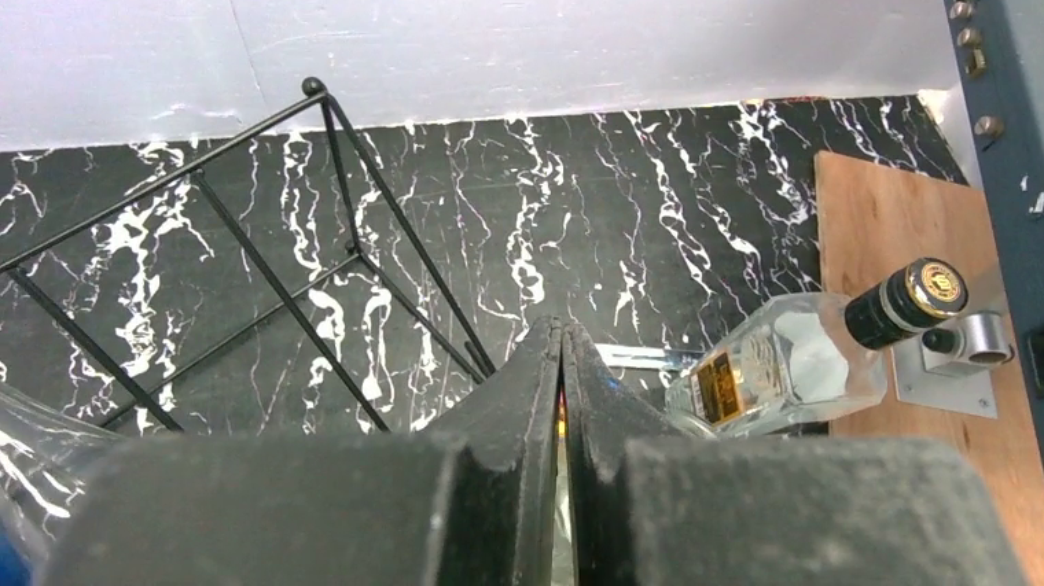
What is the distance between the camera and the wooden board? -> 0.624 m.
Can you estimate how wide the black cap at (916, 298) actually is? -> 0.027 m.
how big is the black cap at (916, 298) lengthwise -> 0.054 m.
